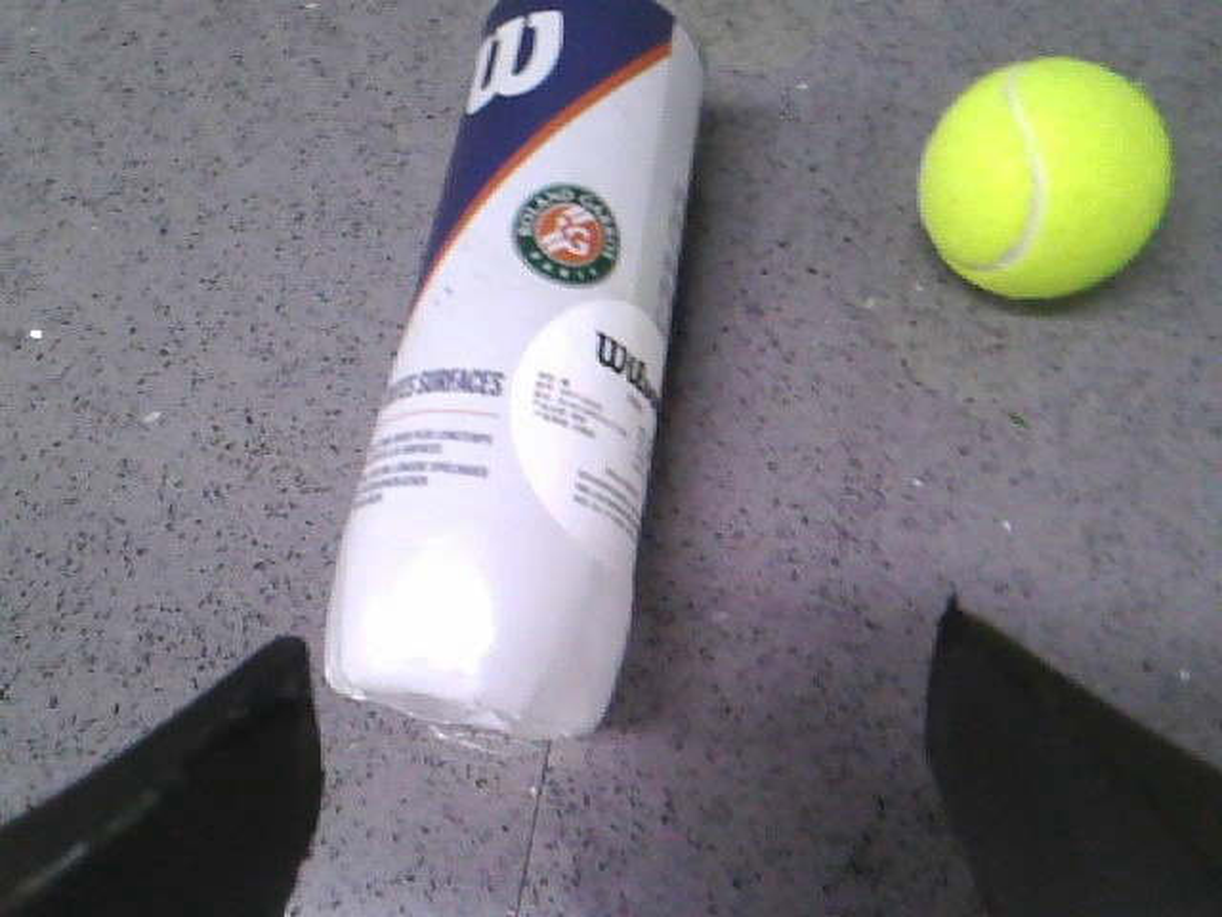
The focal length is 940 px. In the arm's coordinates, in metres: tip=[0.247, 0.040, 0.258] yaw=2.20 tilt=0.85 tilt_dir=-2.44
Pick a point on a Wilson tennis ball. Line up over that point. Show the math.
Wilson tennis ball: pixel (1045, 167)
Going straight down, the gripper lands at: (678, 823)
Error right in the image ~ 0.108 m
Error up in the image ~ 0.155 m
Image right, in the arm's axes = (cos(yaw), sin(yaw)) = (cos(2.20), sin(2.20)) = (-0.589, 0.808)
Image up, in the arm's axes = (-sin(yaw), cos(yaw)) = (-0.808, -0.589)
Move = error right * image right + error up * image up = 0.108 * (-0.589, 0.808) + 0.155 * (-0.808, -0.589) = (-0.189, -0.004) m
Target = tip + move = (0.247, 0.040) + (-0.189, -0.004) = (0.058, 0.036) m
Distance to move = sqrt((-0.189)**2 + (-0.004)**2) = 0.189 m
Lined up already (within 0.02 m)? 0.189 >= 0.02, so no
